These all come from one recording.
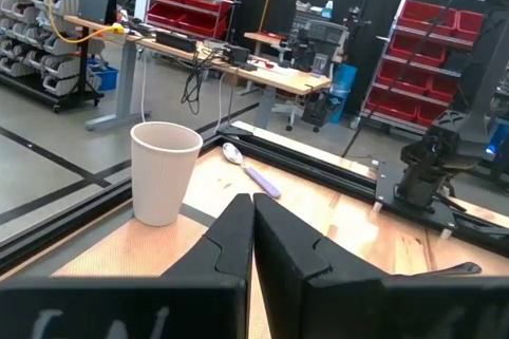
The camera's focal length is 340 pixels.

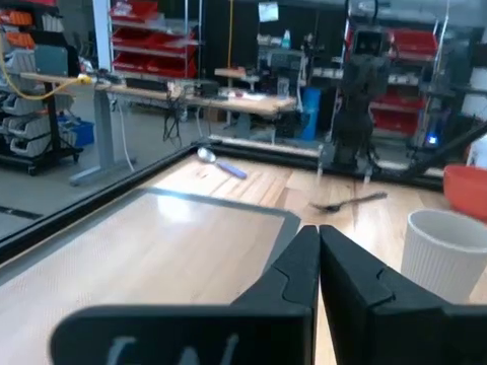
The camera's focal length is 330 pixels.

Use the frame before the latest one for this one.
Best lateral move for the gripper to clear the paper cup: right.
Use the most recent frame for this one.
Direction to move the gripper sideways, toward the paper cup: right.
